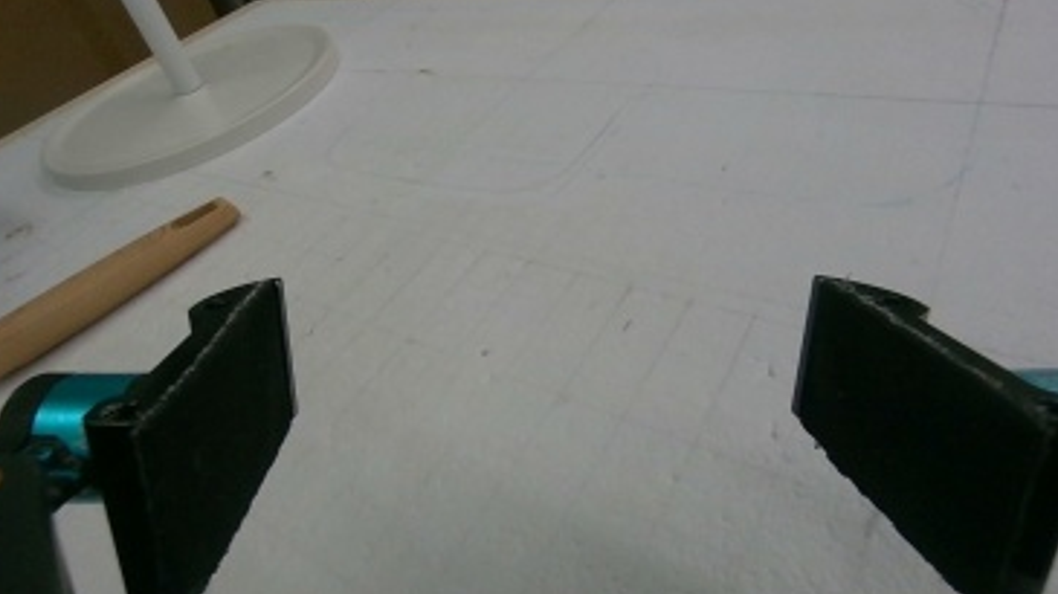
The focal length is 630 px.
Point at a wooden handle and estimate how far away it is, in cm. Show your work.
Location: (56, 314)
Edges: (89, 268), (113, 308)
Apparent span = sqrt((113 - 89)^2 + (308 - 268)^2) = 47 px
Actual span ≈ 2.0 cm
Distance from the camera = focal length * actual span / apparent span = 630 * 2.0 / 47 = 26.8 cm
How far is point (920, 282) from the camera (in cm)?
17.6
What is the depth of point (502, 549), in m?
0.15
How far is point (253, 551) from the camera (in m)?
0.17
